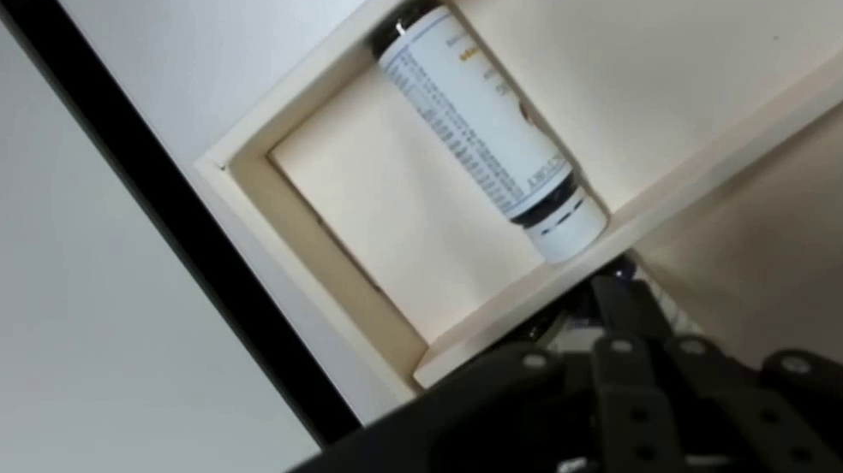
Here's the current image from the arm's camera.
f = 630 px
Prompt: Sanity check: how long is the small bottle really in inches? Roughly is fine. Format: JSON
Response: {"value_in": 3}

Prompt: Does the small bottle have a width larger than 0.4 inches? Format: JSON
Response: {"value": true}

